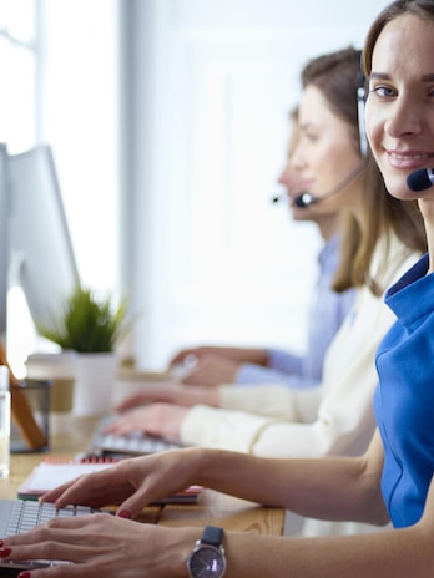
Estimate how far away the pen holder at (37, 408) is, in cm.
174.0
